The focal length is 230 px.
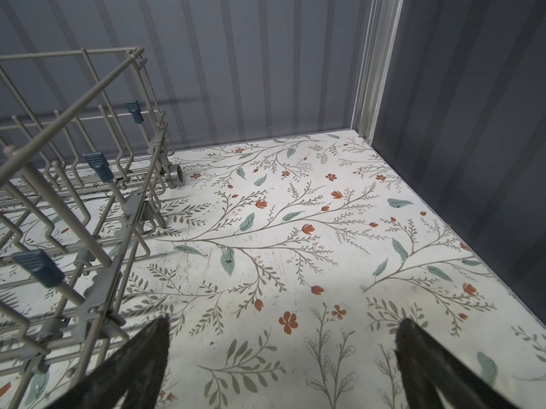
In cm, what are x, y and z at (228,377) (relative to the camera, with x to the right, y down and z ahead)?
(-3.3, 12.0, 17.4)

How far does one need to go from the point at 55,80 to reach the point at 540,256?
0.664 m

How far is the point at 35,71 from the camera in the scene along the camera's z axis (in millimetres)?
360

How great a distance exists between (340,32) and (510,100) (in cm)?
27.2

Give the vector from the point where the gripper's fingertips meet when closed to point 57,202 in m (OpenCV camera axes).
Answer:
(-0.111, -0.050, 0.022)

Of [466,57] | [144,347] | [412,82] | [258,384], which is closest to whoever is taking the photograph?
[144,347]

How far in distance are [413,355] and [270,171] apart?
30.2cm

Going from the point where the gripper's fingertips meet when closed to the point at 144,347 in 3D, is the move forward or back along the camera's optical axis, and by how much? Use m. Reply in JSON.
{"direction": "back", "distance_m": 0.018}

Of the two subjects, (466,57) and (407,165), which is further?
(407,165)

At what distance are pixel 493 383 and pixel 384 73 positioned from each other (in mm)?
424

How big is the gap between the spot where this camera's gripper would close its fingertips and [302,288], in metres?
0.130

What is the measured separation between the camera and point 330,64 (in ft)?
1.356

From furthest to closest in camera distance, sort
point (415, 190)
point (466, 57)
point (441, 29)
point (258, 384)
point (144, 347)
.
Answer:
point (415, 190) → point (441, 29) → point (466, 57) → point (258, 384) → point (144, 347)

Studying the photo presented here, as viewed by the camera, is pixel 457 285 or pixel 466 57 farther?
pixel 466 57

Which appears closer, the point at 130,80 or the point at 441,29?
the point at 441,29

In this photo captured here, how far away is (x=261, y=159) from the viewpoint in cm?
39.1

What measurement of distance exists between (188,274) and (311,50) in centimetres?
38.6

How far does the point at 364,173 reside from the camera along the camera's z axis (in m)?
0.349

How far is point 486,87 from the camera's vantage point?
0.792 feet

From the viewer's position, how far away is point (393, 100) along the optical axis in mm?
395

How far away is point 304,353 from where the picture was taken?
182 mm

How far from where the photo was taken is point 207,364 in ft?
0.595

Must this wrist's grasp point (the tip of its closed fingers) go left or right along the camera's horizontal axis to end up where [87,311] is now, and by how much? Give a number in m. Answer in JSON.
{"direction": "left", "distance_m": 0.106}

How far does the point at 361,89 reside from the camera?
17.39 inches

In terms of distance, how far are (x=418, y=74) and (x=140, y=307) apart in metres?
0.451

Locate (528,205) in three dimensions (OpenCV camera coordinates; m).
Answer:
(0.260, 0.001, 0.219)

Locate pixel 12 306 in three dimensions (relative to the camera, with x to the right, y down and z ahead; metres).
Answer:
(-0.236, 0.087, 0.222)
